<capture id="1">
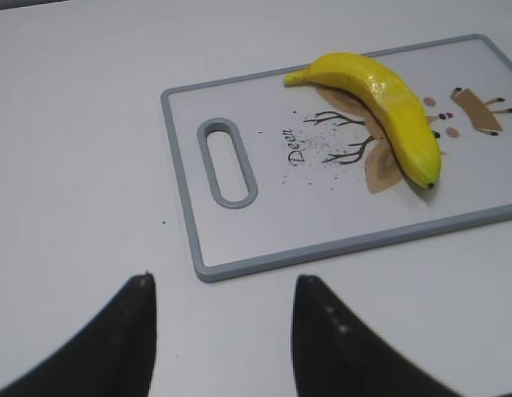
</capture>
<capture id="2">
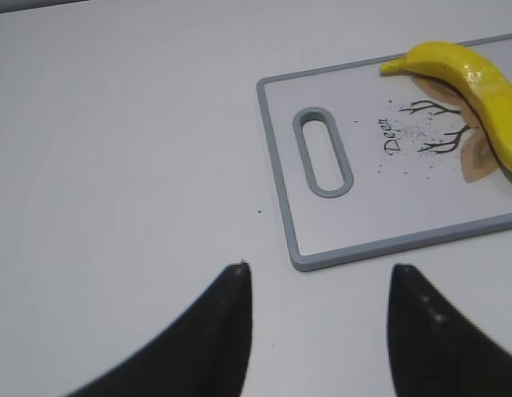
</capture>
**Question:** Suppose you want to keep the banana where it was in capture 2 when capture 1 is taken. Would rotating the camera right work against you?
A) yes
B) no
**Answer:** A

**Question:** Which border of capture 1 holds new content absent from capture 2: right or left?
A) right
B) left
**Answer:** A

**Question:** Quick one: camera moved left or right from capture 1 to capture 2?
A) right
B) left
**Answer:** B

